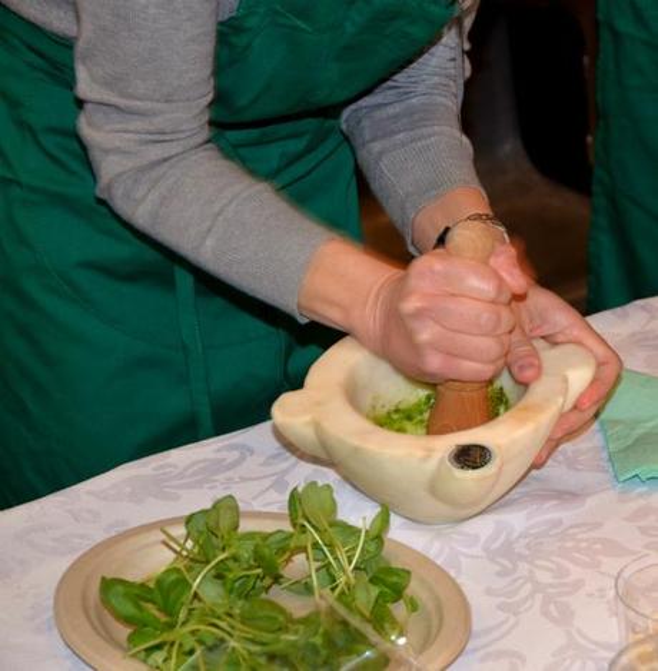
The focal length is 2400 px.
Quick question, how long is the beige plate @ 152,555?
approximately 0.9 feet

